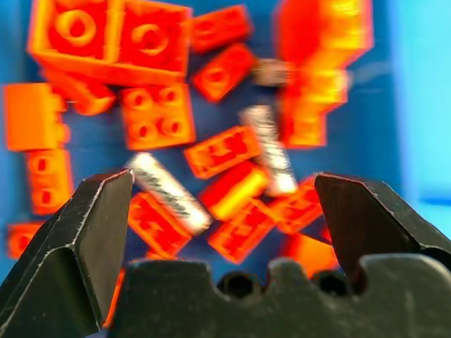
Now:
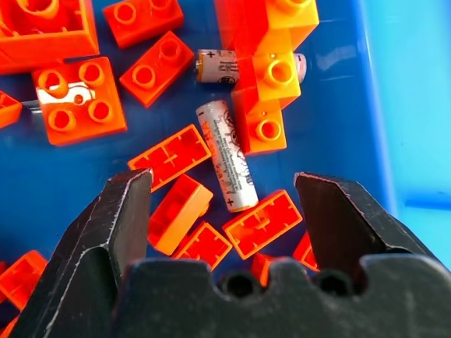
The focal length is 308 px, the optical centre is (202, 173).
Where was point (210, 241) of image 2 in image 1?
[257, 217]
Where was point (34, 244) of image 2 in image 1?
hidden
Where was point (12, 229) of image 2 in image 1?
hidden
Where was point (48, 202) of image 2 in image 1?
hidden
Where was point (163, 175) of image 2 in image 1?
[225, 158]
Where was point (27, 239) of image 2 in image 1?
hidden
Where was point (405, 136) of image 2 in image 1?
[428, 142]
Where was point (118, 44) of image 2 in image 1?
[194, 50]
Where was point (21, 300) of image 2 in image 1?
hidden
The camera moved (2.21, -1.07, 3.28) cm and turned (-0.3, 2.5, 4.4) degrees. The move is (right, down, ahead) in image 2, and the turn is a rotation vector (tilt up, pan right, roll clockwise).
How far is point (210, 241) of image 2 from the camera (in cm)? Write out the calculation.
Same point in image 1: (257, 217)
Lens distortion: small
Corrected for the turn = (257, 217) rotated by (0.3, -2.5, -4.4) degrees = (246, 211)
Parallax in x = 246 - 210 = 36 px
Pixels from centre = 246 - 202 = 44 px
Depth = (focal length × move right - pixels from centre × move ahead) / parallax = (308 × 2.21 - 44 × 3.28) / 36 = (680.68 - 144.32) / 36 = 536.36 / 36 = 14.9 cm
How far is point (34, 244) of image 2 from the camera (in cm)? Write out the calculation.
Same point in image 1: hidden, so can't triangulate
Estimated depth ≈ 13.9 cm
